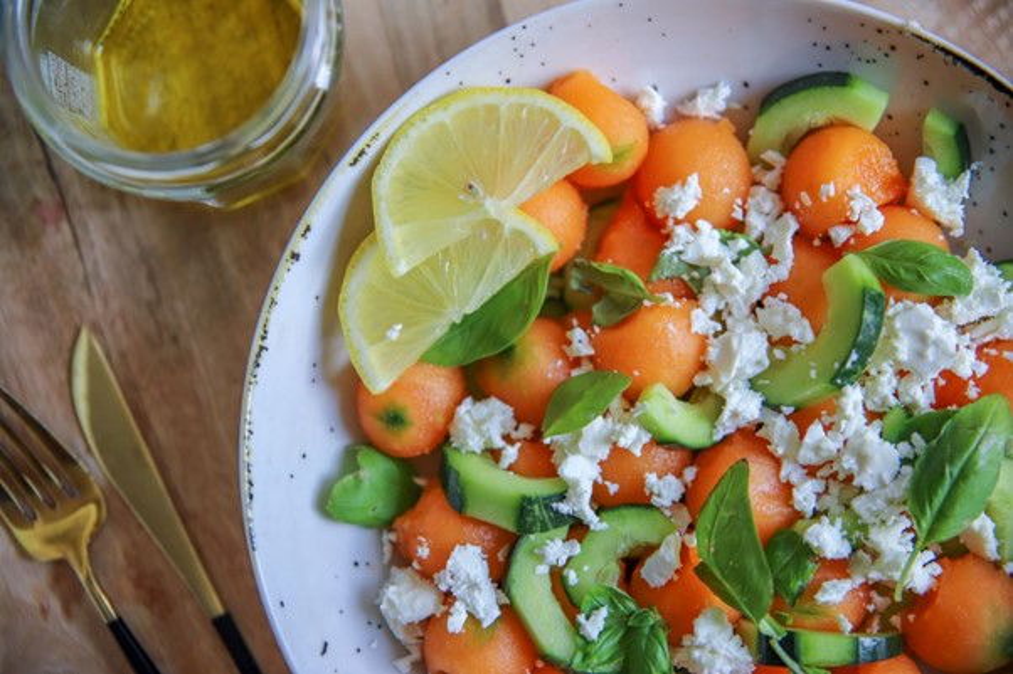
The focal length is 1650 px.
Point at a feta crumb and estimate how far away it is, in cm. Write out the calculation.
Position in the image: (408, 609)
Edge pixels: (406, 568), (409, 669)
Size in the image = √((409 - 406)² + (669 - 568)²) = 101 px
True size ≈ 2.6 cm
Distance = focal length · true size / size in the image = 1650 · 2.6 / 101 = 42.5 cm
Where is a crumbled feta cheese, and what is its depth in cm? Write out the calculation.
Position in the image: (468, 587)
Edge pixels: (461, 545), (482, 626)
Size in the image = √((482 - 461)² + (626 - 545)²) = 84 px
True size ≈ 2.1 cm
Distance = focal length · true size / size in the image = 1650 · 2.1 / 84 = 41.2 cm
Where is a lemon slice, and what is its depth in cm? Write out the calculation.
Position in the image: (473, 167)
Edge pixels: (376, 221), (578, 111)
Size in the image = √((578 - 376)² + (221 - 111)²) = 230 px
True size ≈ 5.7 cm
Distance = focal length · true size / size in the image = 1650 · 5.7 / 230 = 40.9 cm
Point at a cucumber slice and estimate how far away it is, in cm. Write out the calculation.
Position in the image: (822, 646)
Edge pixels: (742, 641), (902, 649)
Size in the image = √((902 - 742)² + (649 - 641)²) = 160 px
True size ≈ 3.9 cm
Distance = focal length · true size / size in the image = 1650 · 3.9 / 160 = 40.2 cm
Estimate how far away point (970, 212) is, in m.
0.430
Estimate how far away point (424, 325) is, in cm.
41.6
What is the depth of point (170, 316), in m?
0.450
